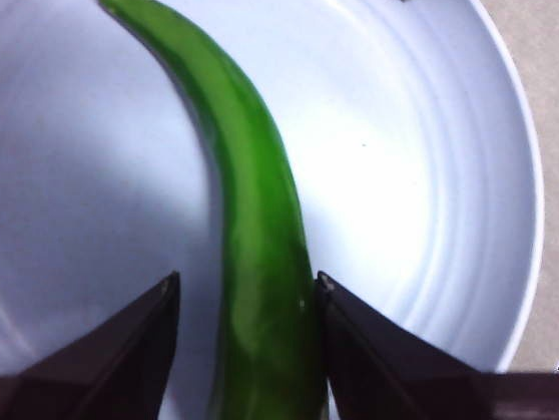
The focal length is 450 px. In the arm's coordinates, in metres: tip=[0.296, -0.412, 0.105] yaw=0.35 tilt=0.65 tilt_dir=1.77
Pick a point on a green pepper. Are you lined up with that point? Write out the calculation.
Green pepper: pixel (270, 390)
Where the gripper would land if lowered vertically: (247, 288)
Gap right in the image ≈ 0.003 m
Gap up in the image ≈ -0.026 m
Image right, in the arm's axes = (cos(yaw), sin(yaw)) = (cos(0.35), sin(0.35)) = (0.939, 0.343)
Image up, in the arm's axes = (-sin(yaw), cos(yaw)) = (-0.343, 0.939)
Move = gap right × image right + gap up × image up = 0.003 × (0.939, 0.343) + (-0.026) × (-0.343, 0.939) = (0.012, -0.023) m
Target = tip + move = (0.296, -0.412) + (0.012, -0.023) = (0.308, -0.435) m
Distance to move = √(0.012² + (-0.023)²) = 0.026 m
Lined up (within 0.02 m)? 0.026 ≥ 0.02, so no
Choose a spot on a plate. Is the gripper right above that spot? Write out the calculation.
Plate: pixel (70, 182)
Where the gripper would land if lowered vertically: (247, 288)
Gap right in the image ≈ -0.059 m
Gap up in the image ≈ 0.039 m
Image right, in the arm's axes = (cos(yaw), sin(yaw)) = (cos(0.35), sin(0.35)) = (0.939, 0.343)
Image up, in the arm's axes = (-sin(yaw), cos(yaw)) = (-0.343, 0.939)
Move = gap right × image right + gap up × image up = -0.059 × (0.939, 0.343) + 0.039 × (-0.343, 0.939) = (-0.069, 0.016) m
Target = tip + move = (0.296, -0.412) + (-0.069, 0.016) = (0.227, -0.396) m
Distance to move = √((-0.069)² + 0.016²) = 0.071 m
Lined up (within 0.02 m)? 0.071 ≥ 0.02, so no
